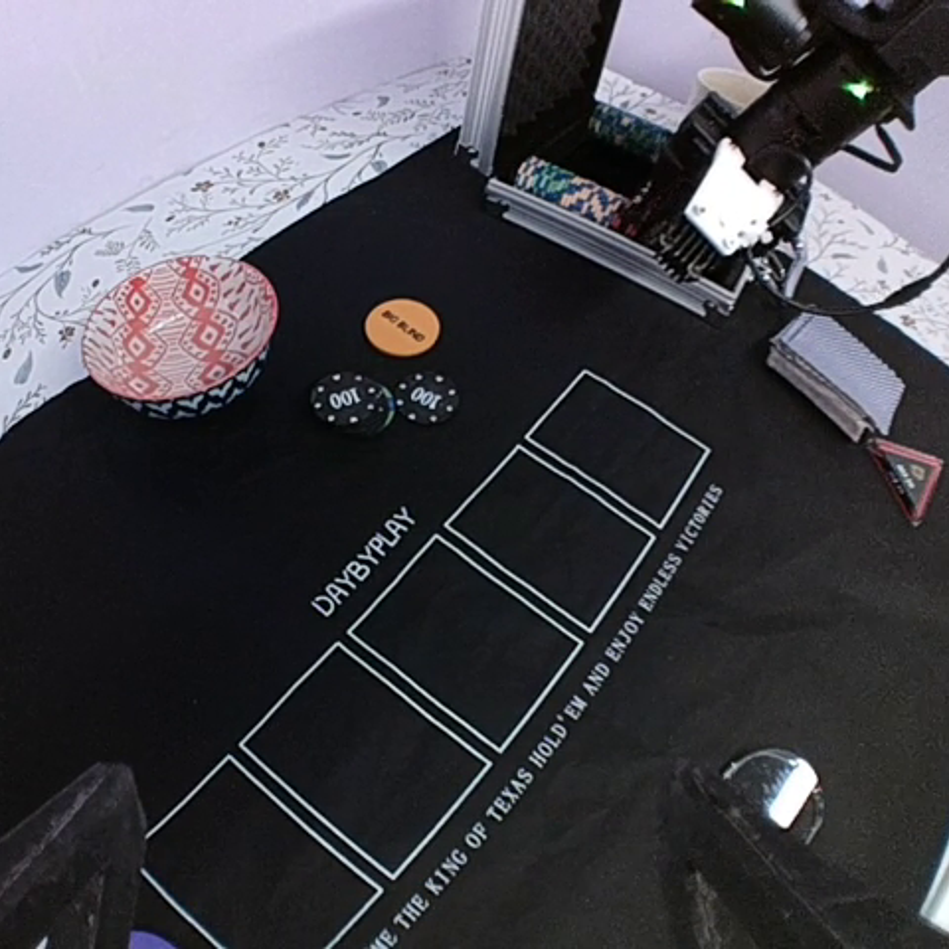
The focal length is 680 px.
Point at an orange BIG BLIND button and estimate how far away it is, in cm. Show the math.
Pixel: (400, 327)
Opposite edges: (366, 328), (439, 328)
Size in pixels = 439 - 366 = 73 px
Actual size ~ 4.7 cm
Distance = focal length * actual size / size in pixels = 680 * 4.7 / 73 = 43.8 cm
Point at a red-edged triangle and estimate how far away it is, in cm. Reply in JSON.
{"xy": [910, 473], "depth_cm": 37.1}
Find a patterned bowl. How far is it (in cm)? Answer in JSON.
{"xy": [176, 341], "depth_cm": 41.2}
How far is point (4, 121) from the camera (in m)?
0.397
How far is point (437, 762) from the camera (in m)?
0.290
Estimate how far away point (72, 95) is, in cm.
42.4
